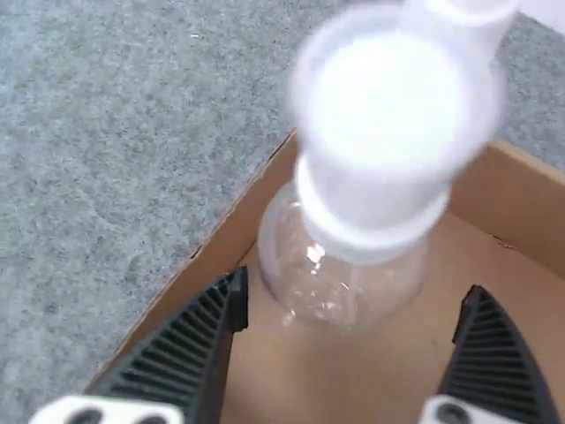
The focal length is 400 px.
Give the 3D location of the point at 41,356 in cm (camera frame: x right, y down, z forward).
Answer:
(-10.4, 6.0, 16.6)

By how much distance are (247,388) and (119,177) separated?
4.75 inches

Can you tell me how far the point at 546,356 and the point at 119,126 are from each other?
23.7cm

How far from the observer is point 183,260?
7.35 inches

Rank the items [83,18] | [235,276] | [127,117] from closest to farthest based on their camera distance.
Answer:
[235,276]
[127,117]
[83,18]

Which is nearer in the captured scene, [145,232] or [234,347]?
[234,347]

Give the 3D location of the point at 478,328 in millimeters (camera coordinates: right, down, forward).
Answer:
(49, 30, 103)

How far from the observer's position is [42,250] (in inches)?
7.29

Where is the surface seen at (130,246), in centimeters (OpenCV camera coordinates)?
(-7.6, 1.6, 18.8)

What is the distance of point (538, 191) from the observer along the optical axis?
0.156 metres

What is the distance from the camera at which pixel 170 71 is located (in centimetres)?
23.7

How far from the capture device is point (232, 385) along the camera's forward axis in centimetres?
16.4

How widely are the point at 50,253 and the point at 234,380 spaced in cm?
10.3

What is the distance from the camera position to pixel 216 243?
14.6cm

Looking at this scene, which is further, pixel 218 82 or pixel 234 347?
pixel 218 82

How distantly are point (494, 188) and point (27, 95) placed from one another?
0.809 feet

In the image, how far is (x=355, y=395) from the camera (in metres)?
0.164

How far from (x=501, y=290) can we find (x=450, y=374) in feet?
0.375

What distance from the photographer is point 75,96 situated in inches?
8.86

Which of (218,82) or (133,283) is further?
(218,82)

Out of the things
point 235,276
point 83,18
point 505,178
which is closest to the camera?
point 235,276

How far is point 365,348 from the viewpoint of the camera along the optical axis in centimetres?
17.2
